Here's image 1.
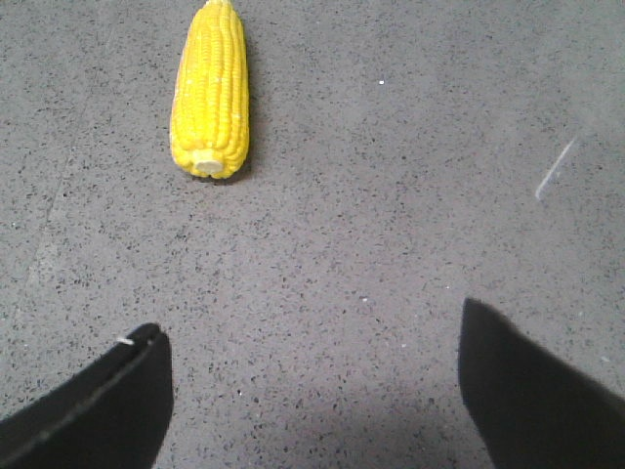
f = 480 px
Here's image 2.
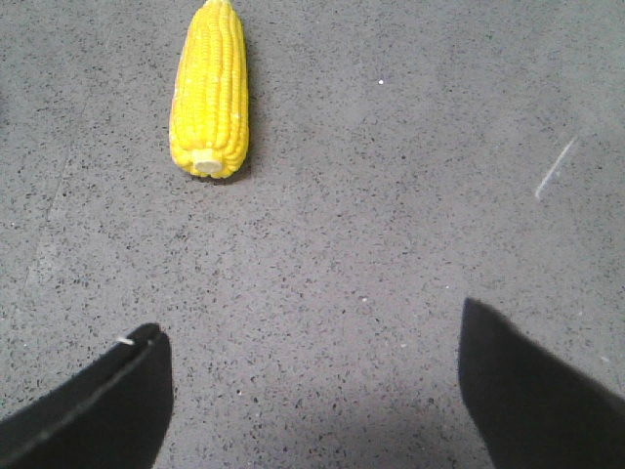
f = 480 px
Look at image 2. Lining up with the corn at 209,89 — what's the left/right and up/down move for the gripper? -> 7.0 cm left, 4.2 cm up
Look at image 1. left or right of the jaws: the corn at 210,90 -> left
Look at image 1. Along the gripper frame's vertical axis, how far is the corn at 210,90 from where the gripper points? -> 4.1 cm up
